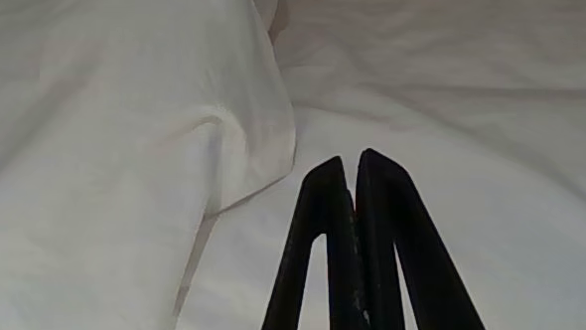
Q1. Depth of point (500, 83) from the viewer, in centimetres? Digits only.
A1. 45

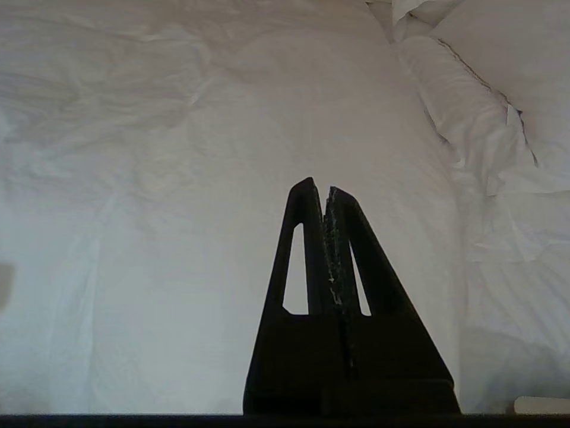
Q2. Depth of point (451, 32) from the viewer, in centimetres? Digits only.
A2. 84

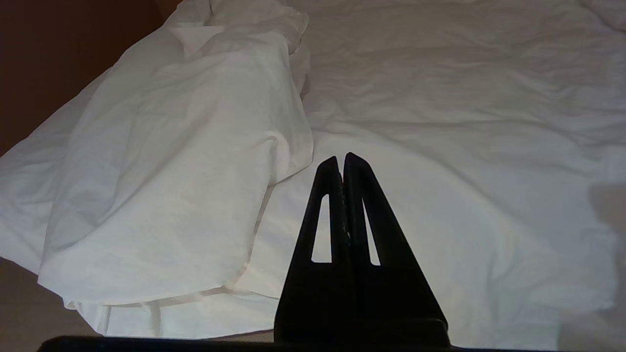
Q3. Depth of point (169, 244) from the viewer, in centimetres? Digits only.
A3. 35

